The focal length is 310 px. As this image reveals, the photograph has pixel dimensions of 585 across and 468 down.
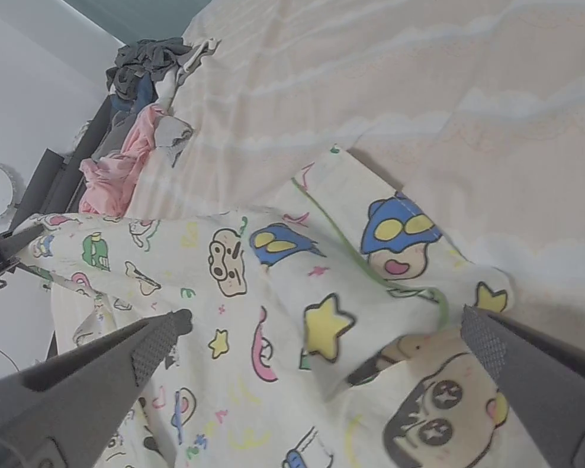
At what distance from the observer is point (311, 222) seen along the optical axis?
0.658 ft

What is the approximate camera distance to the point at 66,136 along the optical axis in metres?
2.152

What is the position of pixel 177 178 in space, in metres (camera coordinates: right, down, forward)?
(-0.160, -0.072, 0.406)

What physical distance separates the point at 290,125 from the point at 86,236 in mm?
250

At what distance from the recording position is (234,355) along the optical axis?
0.701ft

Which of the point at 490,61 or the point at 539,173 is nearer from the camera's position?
the point at 539,173

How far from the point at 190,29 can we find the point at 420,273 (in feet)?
4.672

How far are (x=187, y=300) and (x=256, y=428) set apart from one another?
0.133 metres

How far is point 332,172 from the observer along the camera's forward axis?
200 millimetres

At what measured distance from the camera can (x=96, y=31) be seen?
196.8 centimetres

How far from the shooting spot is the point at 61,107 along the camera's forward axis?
2.054m

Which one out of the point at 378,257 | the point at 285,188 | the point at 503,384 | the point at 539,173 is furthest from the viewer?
the point at 285,188

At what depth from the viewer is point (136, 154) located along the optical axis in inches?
23.26

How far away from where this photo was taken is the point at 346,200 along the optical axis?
18.7cm

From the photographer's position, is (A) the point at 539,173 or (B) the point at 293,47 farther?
(B) the point at 293,47

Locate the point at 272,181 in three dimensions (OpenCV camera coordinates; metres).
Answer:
(-0.017, -0.043, 0.254)

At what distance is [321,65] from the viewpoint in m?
0.265

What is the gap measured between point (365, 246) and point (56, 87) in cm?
292.1

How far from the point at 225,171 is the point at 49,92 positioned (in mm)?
2729

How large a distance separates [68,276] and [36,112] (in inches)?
103.04

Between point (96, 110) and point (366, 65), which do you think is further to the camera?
point (96, 110)

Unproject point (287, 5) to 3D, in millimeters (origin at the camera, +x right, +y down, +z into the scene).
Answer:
(-12, -364, 405)

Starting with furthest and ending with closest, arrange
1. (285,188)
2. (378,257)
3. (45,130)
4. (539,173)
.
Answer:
1. (45,130)
2. (285,188)
3. (378,257)
4. (539,173)
